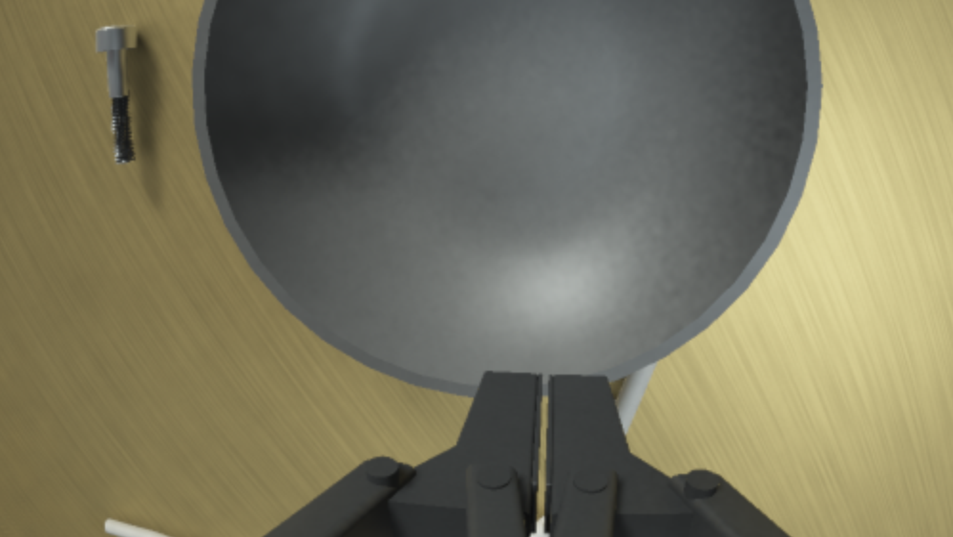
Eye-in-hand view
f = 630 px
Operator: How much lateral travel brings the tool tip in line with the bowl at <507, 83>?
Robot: Estimate: 0.8 cm left.
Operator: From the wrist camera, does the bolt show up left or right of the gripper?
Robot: Left!
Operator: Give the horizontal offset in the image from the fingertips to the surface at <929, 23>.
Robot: It's 9.3 cm right.
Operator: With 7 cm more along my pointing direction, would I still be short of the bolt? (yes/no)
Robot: no
